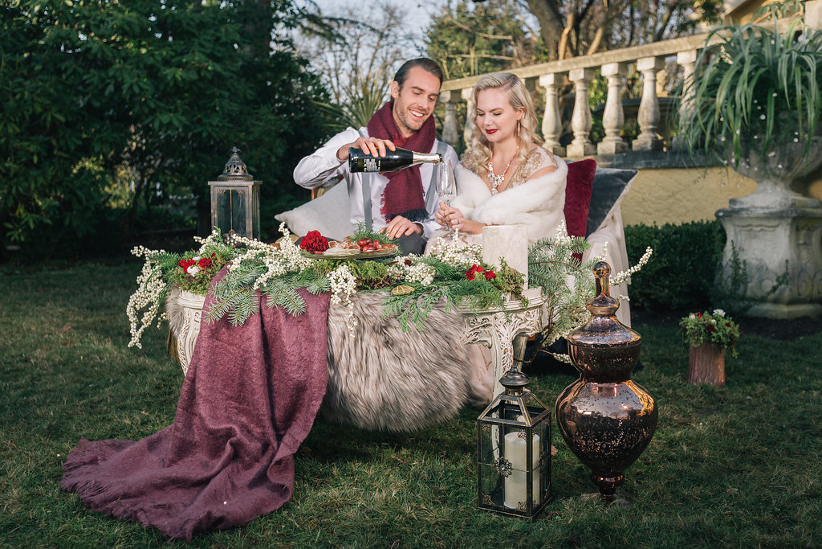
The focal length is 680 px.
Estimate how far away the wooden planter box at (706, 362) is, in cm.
338.1
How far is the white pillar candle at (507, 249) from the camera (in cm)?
231.8
